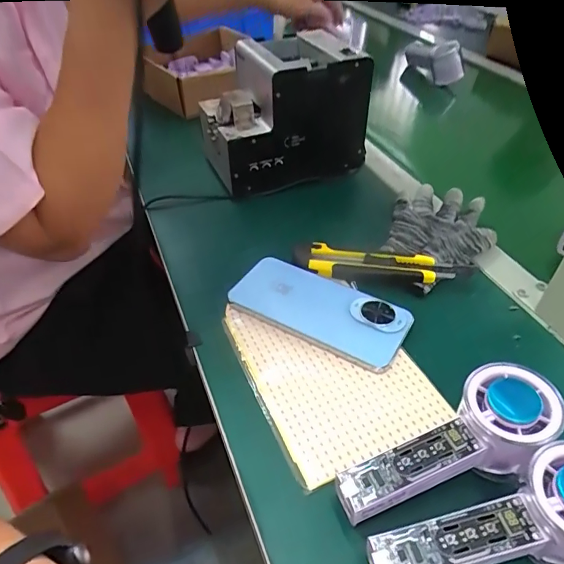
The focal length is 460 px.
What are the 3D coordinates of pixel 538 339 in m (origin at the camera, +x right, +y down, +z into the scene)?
(0.225, 0.051, 0.401)

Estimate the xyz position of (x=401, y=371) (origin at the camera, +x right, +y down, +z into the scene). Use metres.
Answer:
(0.098, 0.073, 0.373)

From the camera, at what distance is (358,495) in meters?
0.273

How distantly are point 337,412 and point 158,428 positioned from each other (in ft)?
2.352

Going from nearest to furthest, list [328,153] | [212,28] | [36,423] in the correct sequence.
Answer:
[328,153] < [212,28] < [36,423]

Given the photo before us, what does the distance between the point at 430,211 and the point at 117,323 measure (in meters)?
0.441

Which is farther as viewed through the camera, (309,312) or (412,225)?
(412,225)

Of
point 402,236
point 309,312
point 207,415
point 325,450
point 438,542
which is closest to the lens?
point 438,542

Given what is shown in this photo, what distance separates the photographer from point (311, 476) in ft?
1.015

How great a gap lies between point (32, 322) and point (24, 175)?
10.25 inches

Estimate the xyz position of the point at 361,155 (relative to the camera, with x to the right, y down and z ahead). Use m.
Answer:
(0.104, -0.166, 0.600)

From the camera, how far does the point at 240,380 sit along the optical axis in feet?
1.210

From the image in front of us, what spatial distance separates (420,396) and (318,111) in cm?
34.9

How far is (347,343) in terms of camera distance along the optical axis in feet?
1.280

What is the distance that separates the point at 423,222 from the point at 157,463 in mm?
761

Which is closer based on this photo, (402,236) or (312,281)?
(312,281)

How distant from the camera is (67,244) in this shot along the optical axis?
1.509 ft

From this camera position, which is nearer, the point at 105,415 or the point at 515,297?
the point at 515,297

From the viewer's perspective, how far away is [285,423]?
33.4 cm

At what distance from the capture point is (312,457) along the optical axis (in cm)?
31.9

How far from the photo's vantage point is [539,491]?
253mm

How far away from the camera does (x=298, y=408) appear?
0.345m

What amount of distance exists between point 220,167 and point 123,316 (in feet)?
0.802
